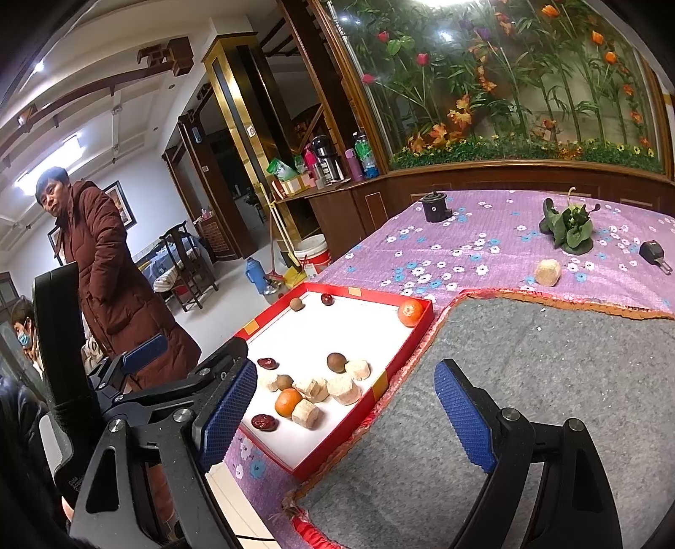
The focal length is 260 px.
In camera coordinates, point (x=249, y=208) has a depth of 476.0 cm.
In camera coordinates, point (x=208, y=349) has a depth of 199.3 cm.
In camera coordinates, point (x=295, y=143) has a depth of 212.2 cm.
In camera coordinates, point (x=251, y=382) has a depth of 10.2 cm.
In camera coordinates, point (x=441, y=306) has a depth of 34.8 cm.
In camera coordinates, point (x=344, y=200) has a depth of 164.9 cm.
